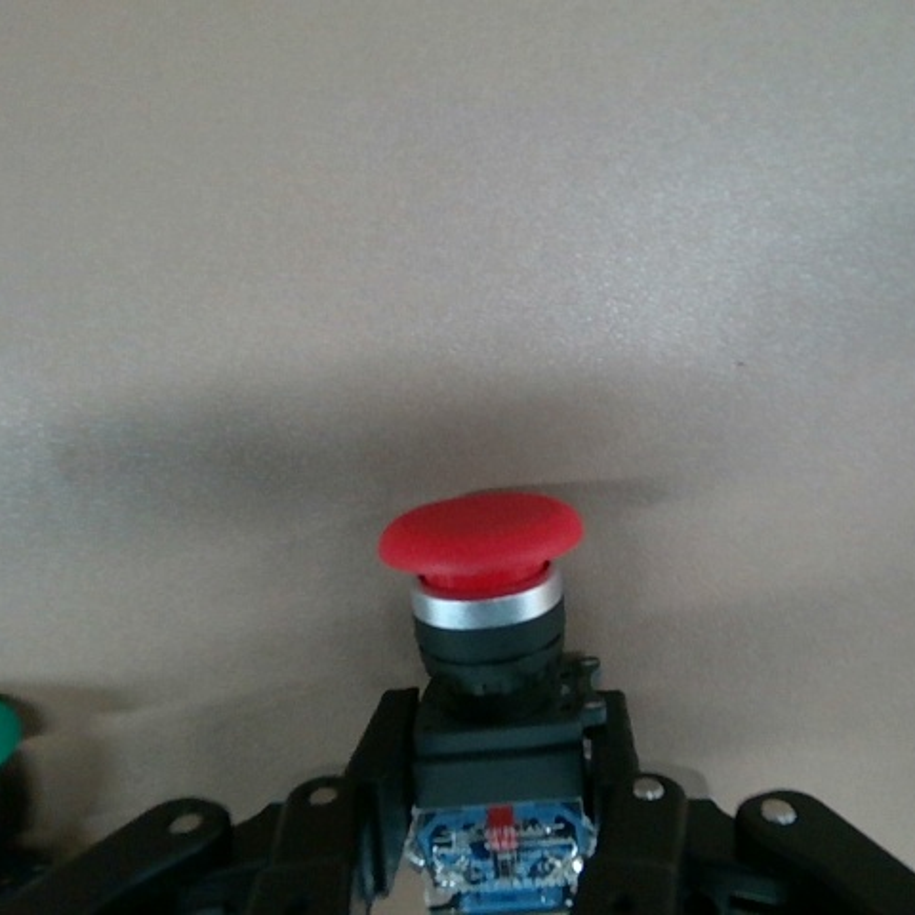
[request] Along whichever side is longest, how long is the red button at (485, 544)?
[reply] 3.8 cm.
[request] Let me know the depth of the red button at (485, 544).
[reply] 13.6 cm.
